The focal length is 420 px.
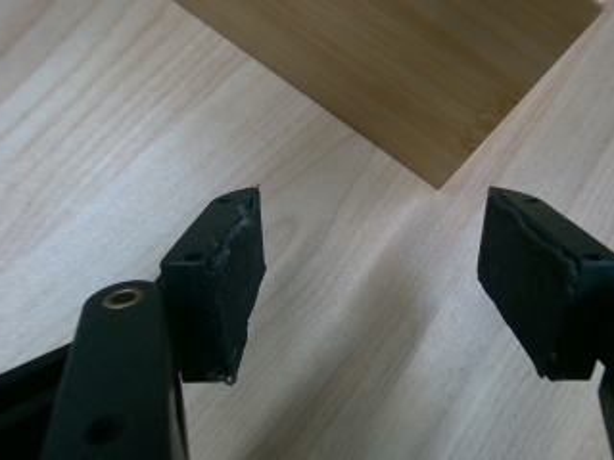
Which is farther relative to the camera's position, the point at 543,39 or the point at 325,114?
the point at 325,114

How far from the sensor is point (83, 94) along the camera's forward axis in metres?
0.13

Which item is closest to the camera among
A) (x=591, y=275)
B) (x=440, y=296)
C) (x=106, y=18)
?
(x=591, y=275)

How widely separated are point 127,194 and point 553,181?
137 mm

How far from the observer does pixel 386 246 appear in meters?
0.12

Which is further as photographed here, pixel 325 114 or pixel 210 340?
pixel 325 114

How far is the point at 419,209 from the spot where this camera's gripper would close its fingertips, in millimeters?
26

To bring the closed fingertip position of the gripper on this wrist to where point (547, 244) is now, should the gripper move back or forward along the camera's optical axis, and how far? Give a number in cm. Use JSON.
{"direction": "back", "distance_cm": 3.6}

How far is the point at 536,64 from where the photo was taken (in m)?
0.08

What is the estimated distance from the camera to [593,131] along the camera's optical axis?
145 mm

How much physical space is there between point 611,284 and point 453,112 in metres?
0.06

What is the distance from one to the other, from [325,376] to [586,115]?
0.442ft

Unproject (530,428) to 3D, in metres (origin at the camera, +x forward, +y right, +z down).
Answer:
(0.111, 0.063, 0.056)

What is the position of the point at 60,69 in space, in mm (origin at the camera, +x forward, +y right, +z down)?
(136, -76, -50)

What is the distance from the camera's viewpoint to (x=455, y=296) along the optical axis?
12.2 centimetres

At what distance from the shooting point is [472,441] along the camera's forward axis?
0.359 feet

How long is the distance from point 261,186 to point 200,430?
0.07m

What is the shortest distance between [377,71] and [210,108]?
0.06m

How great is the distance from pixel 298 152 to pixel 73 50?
0.08m

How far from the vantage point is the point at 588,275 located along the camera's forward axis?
0.213 feet

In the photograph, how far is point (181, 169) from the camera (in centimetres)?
12.8

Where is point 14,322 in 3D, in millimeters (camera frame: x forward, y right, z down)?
(112, -74, 24)

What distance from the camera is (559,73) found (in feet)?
0.50

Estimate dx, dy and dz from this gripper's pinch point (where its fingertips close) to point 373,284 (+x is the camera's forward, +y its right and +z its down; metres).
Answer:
(0.011, -0.001, 0.014)

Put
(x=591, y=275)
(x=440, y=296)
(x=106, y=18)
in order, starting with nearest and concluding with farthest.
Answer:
(x=591, y=275)
(x=440, y=296)
(x=106, y=18)

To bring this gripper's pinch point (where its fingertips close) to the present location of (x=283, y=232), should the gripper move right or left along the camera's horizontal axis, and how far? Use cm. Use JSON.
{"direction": "left", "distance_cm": 2.7}

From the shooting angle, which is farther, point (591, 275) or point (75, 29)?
point (75, 29)
